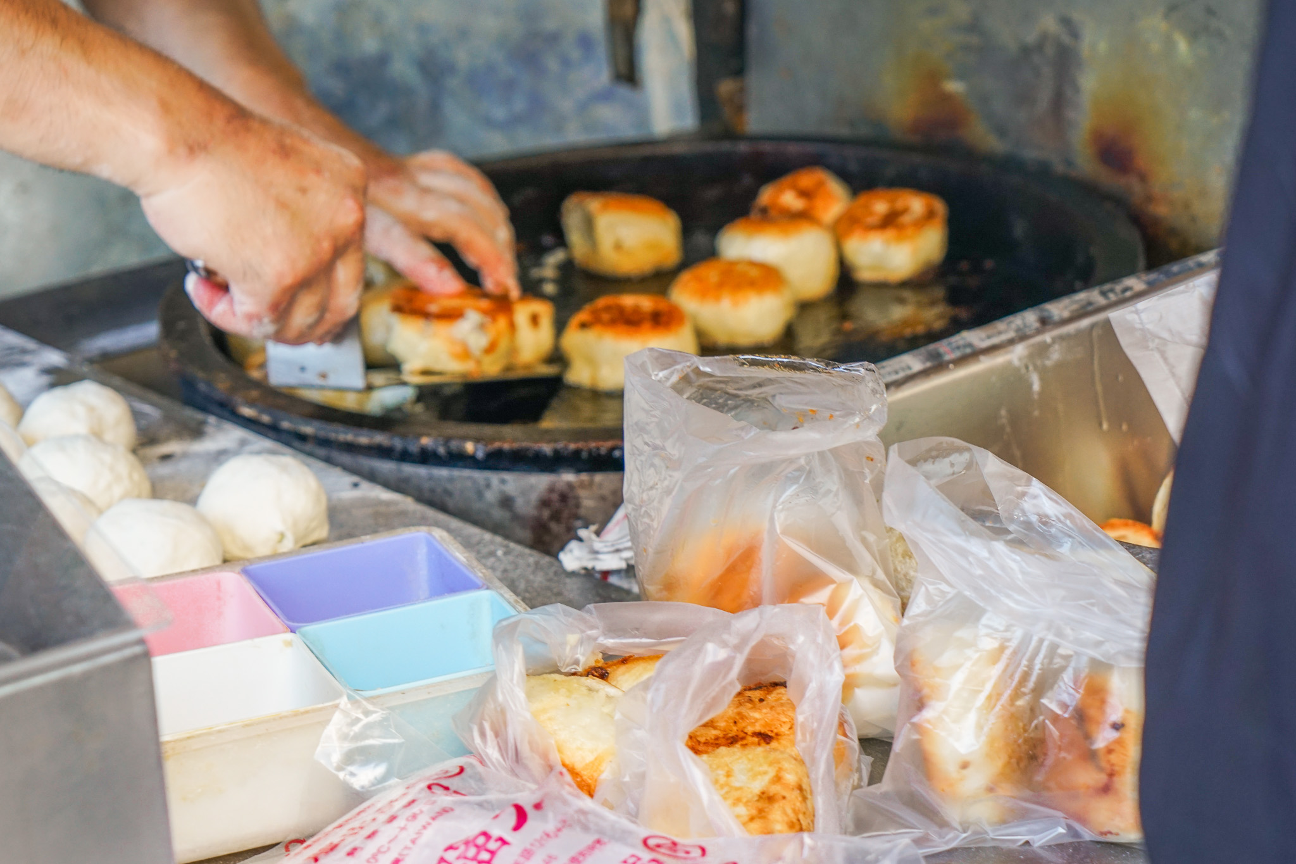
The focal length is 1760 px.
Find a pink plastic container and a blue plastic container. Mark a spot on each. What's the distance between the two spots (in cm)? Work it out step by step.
Pink plastic container: pixel (209, 611), depth ≈ 97.7 cm
Blue plastic container: pixel (359, 578), depth ≈ 101.6 cm
Gap in the image plane ≈ 7.9 cm
Depth gap = 101.6 - 97.7 = 3.9 cm
Straight-line distance = √(gap in the image plane² + depth gap²) = √(7.9² + 3.9²) = 8.8 cm
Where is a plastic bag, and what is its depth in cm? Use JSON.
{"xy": [1011, 659], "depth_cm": 83.9}
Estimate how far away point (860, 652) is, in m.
0.915
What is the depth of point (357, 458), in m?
1.266
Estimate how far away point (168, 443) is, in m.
1.337
